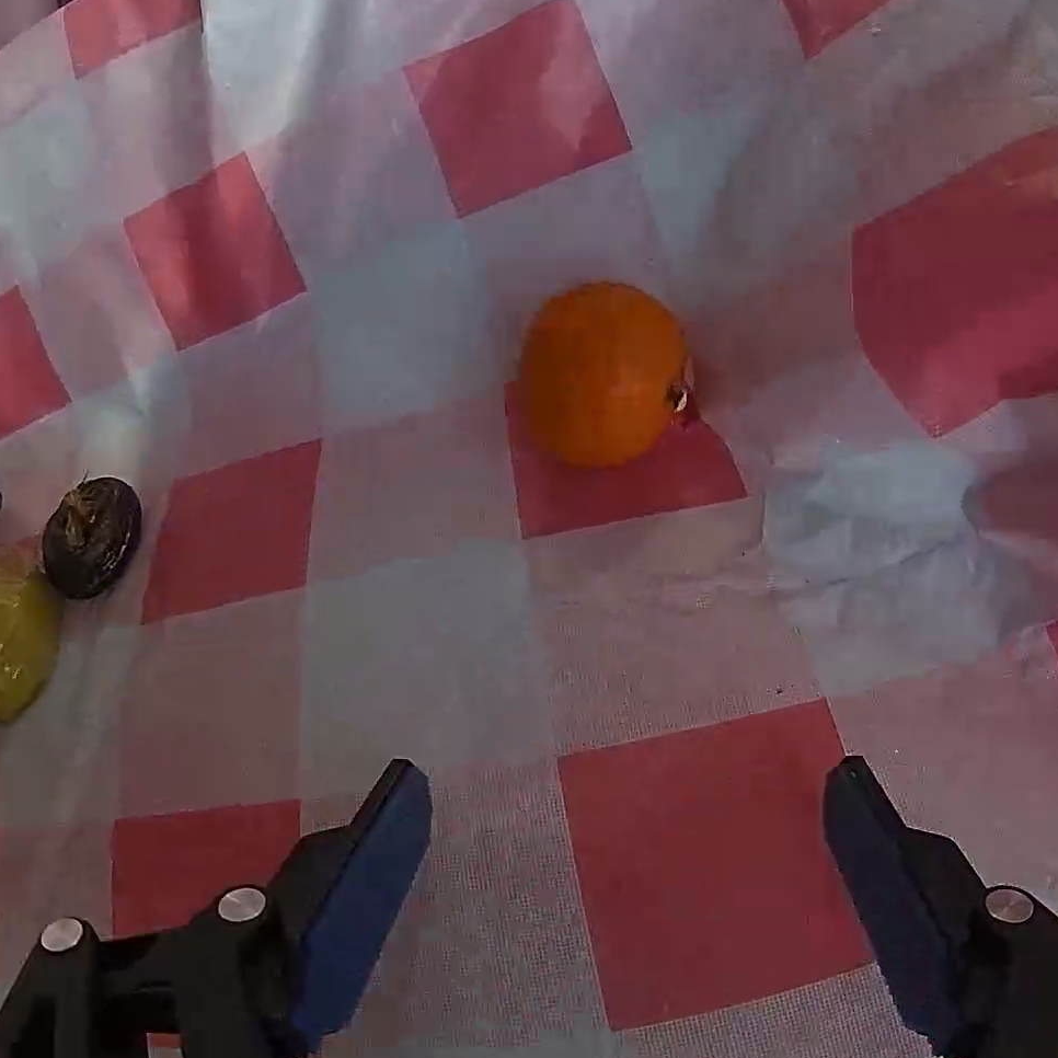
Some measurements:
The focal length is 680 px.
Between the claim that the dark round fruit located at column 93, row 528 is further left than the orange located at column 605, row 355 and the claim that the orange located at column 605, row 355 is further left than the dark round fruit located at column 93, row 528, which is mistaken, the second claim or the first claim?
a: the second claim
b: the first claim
a: the second claim
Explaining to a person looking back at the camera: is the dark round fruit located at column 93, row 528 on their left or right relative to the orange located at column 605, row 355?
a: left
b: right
b: right
